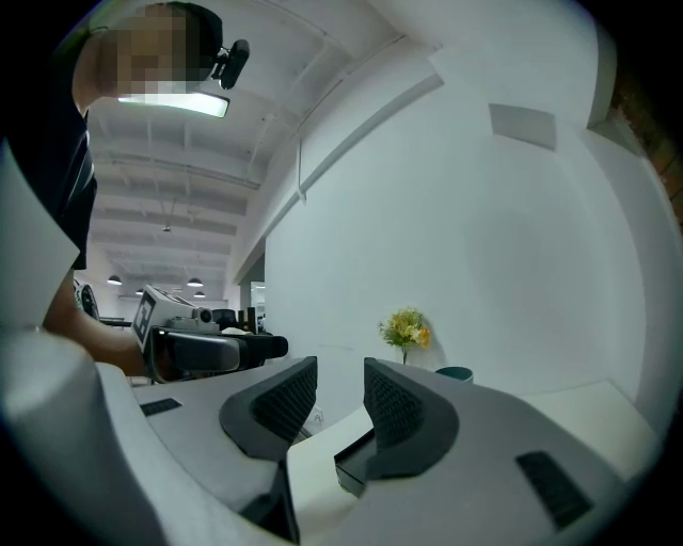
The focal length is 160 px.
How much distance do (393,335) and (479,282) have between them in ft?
1.083

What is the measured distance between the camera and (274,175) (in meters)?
1.889

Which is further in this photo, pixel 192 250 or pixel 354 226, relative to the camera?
pixel 192 250

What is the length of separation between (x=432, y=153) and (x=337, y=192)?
59.7cm

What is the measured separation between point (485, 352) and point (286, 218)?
1.740 metres

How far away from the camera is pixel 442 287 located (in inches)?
19.65

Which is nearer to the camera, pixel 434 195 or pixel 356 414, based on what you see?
pixel 356 414

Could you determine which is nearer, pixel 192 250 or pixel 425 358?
pixel 425 358

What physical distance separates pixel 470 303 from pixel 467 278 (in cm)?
7.9

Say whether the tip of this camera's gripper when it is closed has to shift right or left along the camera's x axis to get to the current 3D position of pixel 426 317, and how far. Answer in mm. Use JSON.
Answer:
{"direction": "right", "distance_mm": 307}

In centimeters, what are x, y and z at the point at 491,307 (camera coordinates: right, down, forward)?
(45.0, 10.4, 37.8)

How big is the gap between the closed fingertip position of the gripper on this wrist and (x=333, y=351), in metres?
0.851

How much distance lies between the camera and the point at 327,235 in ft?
3.285

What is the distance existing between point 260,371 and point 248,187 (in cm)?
332.7

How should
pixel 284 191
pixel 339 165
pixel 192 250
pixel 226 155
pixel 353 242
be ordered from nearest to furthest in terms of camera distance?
pixel 353 242 < pixel 339 165 < pixel 284 191 < pixel 226 155 < pixel 192 250

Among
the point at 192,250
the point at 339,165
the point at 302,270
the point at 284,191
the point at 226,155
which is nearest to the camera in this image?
the point at 339,165

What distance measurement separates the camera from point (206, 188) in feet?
8.240

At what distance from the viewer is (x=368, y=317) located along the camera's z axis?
0.713 metres

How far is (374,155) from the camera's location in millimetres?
770

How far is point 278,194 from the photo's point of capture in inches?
65.33

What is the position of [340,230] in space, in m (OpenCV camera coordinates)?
(-0.008, -0.245, 0.910)

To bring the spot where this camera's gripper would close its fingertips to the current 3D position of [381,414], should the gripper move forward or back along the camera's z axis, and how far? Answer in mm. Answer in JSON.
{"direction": "back", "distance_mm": 26}

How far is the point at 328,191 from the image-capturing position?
3.439 feet

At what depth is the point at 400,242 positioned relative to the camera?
0.633m

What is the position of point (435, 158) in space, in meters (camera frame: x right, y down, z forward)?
(0.387, -0.476, 0.527)

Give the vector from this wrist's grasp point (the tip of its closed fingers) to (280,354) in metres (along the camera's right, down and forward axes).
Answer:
(-0.072, 0.051, 0.079)

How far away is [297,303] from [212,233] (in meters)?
4.543
